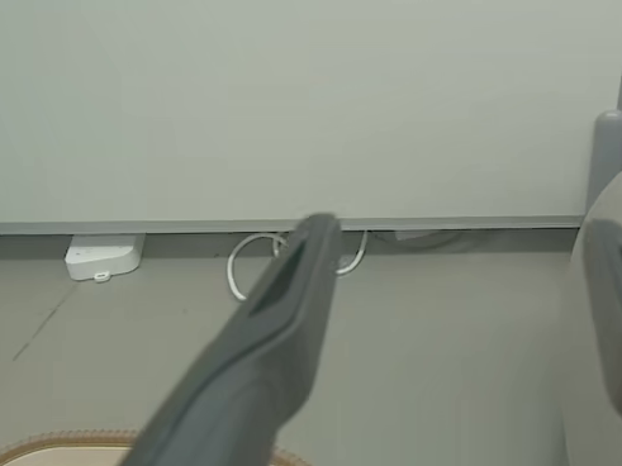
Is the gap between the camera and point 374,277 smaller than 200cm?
yes
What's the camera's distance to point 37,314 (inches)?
37.4in
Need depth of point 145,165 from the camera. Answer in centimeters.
89.8cm
